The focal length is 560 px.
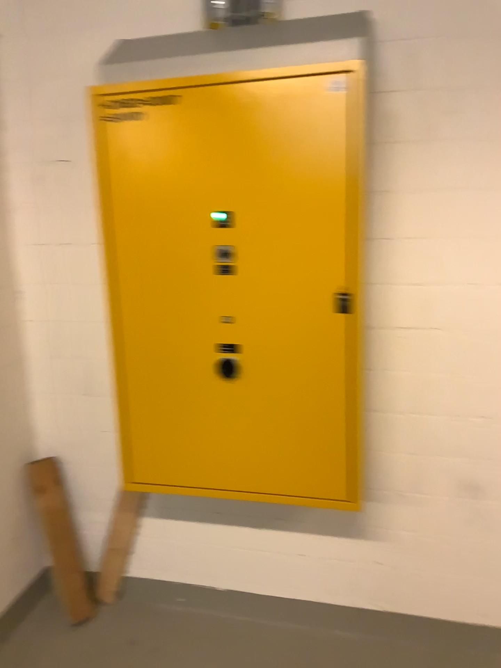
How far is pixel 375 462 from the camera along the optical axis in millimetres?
2004

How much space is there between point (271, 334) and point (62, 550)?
1326 millimetres

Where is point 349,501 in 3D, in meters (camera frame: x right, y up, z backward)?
(0.36, -0.63, -2.00)

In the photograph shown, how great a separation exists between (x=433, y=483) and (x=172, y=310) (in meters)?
1.11

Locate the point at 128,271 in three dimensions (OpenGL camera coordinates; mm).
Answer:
(-377, 171, -1724)

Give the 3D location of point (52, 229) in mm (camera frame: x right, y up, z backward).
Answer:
(-738, 363, -2082)

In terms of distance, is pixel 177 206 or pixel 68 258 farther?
pixel 68 258

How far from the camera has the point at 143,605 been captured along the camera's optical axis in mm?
2279

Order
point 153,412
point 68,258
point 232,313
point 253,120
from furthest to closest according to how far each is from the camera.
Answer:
point 68,258 > point 153,412 > point 232,313 > point 253,120

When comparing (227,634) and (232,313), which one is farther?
(227,634)

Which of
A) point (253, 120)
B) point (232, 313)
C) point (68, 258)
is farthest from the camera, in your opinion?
point (68, 258)

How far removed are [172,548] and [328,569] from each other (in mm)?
630

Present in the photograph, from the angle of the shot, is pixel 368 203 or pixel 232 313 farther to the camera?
pixel 368 203

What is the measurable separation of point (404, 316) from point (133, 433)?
3.25 feet

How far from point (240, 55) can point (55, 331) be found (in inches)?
48.2

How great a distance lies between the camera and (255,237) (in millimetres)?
1618

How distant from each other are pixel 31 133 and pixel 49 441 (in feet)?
3.93

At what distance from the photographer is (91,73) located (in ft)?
5.96

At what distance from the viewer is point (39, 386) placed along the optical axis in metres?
2.23

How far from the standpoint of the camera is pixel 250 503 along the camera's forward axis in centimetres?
208

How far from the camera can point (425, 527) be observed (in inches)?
79.4

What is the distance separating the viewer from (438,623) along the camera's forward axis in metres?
2.08

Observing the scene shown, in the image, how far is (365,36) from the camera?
5.67 ft
